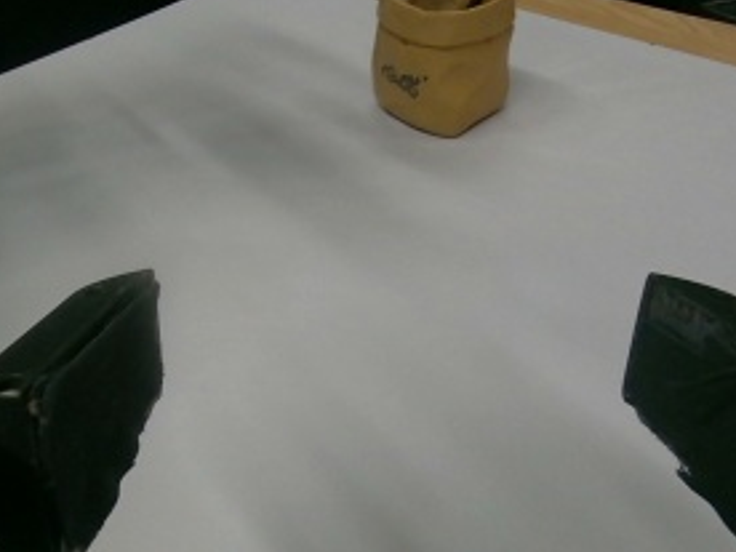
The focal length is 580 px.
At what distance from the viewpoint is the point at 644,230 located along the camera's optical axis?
285 millimetres

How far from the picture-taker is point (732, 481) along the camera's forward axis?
0.241 ft

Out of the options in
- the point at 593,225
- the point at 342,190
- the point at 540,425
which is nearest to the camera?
the point at 540,425

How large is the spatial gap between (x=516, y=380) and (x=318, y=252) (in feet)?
0.39

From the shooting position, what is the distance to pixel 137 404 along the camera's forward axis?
83mm

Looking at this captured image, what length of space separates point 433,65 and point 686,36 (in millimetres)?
248

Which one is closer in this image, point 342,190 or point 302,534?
point 302,534

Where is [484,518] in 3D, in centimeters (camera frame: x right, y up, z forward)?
(3.9, -8.3, 19.9)

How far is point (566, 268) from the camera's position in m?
0.27

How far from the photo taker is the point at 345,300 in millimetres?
272

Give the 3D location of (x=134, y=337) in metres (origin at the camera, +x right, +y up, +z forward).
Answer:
(-0.034, -0.009, 0.082)

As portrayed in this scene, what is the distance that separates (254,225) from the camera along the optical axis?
315 millimetres

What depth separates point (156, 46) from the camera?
486 mm

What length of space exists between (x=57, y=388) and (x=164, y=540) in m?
0.17

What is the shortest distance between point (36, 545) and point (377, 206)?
264 millimetres

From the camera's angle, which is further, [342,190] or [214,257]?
[342,190]

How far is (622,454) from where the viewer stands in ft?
0.69

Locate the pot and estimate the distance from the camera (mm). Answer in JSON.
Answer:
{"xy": [444, 44], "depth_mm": 311}
